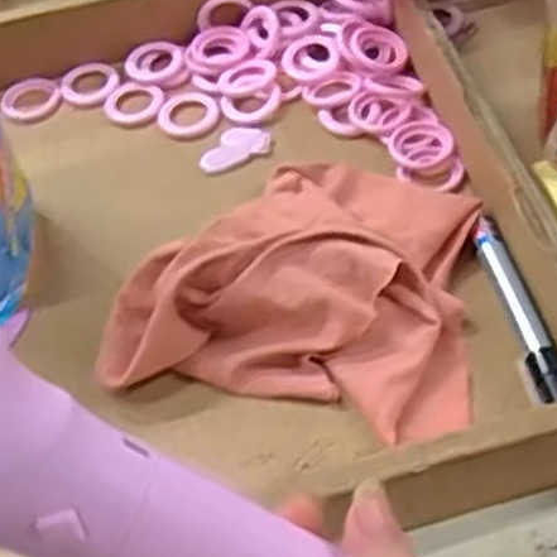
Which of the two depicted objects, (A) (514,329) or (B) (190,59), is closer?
(A) (514,329)

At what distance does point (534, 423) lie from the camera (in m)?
0.393

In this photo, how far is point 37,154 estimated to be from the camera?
0.597m

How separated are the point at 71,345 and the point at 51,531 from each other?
0.904ft

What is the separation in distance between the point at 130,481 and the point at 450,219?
0.970ft

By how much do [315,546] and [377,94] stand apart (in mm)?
360

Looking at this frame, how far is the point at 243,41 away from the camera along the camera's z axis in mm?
624

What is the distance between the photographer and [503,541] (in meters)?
0.423

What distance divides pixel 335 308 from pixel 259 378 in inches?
1.94

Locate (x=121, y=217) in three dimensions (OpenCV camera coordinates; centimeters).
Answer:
(-8.9, -3.5, 56.5)

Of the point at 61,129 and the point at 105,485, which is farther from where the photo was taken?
the point at 61,129

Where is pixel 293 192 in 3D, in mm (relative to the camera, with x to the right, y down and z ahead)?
(8, -47, 539)

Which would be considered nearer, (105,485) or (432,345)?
(105,485)

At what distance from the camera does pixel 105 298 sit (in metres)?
0.529

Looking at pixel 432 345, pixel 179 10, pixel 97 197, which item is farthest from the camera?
pixel 179 10

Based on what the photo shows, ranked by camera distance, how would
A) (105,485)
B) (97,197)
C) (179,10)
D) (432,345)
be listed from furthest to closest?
(179,10) > (97,197) > (432,345) > (105,485)

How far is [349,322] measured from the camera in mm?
467

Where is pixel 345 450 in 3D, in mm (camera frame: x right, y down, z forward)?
(31, 78, 450)

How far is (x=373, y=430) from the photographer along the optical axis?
454 millimetres

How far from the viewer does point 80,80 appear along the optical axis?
25.27 inches

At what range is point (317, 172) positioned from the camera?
548mm

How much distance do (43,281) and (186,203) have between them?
9.0cm

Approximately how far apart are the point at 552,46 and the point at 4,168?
0.287 metres
